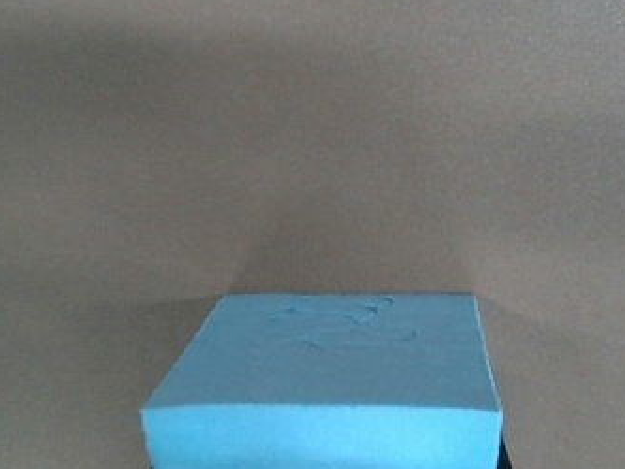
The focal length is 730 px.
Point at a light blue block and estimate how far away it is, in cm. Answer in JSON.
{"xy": [324, 430], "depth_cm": 11.7}
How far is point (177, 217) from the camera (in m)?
0.172
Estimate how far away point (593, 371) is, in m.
0.180
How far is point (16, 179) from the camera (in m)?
0.171
